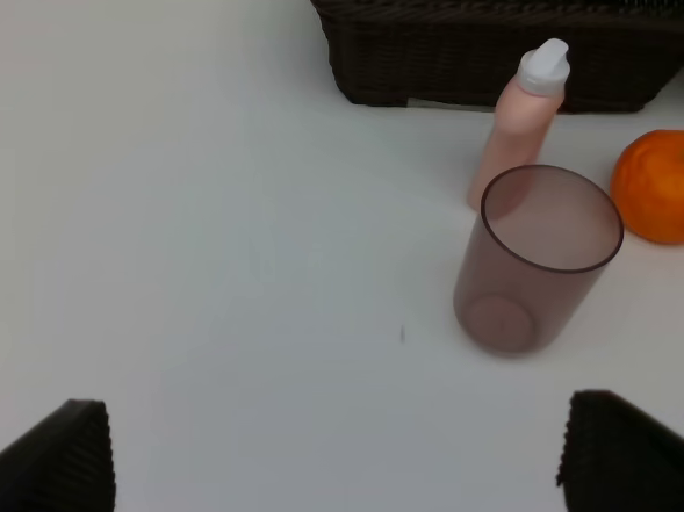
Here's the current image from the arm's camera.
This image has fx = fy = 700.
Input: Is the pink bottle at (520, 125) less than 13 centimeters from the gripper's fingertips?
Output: no
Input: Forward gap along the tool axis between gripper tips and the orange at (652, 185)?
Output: 31.0 centimeters
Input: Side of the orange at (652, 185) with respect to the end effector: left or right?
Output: right
